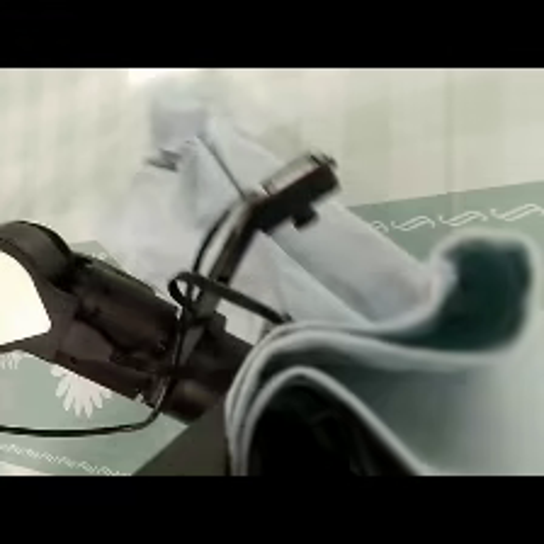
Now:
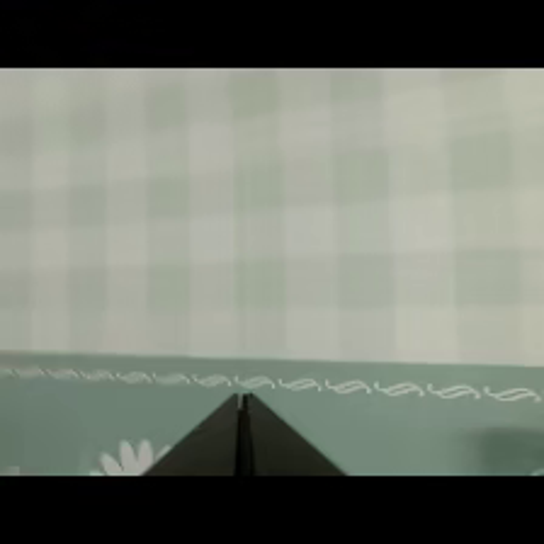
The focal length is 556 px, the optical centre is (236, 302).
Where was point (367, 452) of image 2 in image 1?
out of view
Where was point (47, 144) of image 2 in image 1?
out of view
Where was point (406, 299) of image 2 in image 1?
out of view
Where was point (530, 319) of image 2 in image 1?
out of view
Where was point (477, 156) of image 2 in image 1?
out of view
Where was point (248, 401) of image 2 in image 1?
on the gripper
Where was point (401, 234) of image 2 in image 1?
out of view
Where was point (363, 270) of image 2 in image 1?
out of view
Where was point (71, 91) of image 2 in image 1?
out of view
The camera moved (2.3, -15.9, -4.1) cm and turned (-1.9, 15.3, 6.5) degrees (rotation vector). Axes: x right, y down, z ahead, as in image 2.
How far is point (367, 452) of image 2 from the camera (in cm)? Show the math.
Match in image 1: out of view, so can't triangulate
Depth: about 40.9 cm
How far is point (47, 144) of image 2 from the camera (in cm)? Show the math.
Match in image 1: out of view, so can't triangulate
Depth: about 54.0 cm
